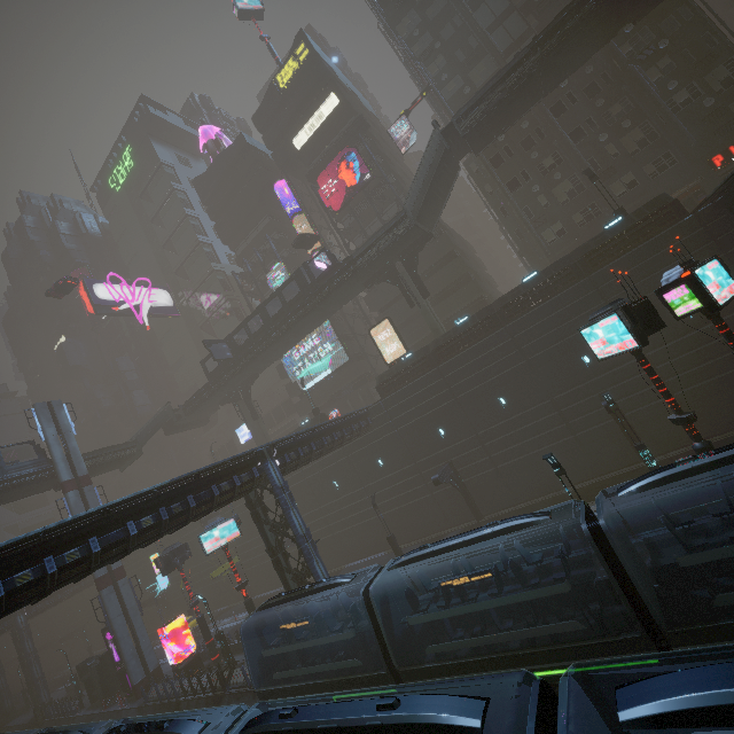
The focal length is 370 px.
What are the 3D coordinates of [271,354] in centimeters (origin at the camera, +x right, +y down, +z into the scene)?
(-1100, -138, 4216)

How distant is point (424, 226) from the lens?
3234cm

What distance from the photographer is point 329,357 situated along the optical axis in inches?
1857

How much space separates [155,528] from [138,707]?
24562 millimetres

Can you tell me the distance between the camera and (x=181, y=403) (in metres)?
75.7

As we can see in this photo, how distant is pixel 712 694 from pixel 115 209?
98.3 m

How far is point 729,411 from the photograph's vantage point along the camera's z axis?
21344 mm

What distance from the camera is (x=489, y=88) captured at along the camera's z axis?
85.4 feet

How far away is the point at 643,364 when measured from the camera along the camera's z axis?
43.6 feet

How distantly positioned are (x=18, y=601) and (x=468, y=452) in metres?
25.7

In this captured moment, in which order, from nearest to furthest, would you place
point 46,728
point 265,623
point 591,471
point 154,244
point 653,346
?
point 265,623
point 653,346
point 591,471
point 46,728
point 154,244

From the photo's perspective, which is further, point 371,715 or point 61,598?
point 61,598

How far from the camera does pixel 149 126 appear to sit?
225 ft

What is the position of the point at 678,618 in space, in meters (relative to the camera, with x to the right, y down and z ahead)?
(8.41, 6.80, 9.91)

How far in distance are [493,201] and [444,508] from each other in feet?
105

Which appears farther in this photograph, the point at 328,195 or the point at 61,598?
the point at 61,598

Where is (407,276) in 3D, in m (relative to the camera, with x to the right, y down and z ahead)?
(3.69, -8.15, 33.22)

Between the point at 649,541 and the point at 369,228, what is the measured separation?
4111 cm

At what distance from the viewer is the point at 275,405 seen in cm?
5878

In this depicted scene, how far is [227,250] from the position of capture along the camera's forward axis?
6888cm

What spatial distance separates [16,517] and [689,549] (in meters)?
112

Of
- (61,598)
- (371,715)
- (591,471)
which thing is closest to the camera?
(371,715)

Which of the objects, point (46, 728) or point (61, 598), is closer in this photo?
point (46, 728)
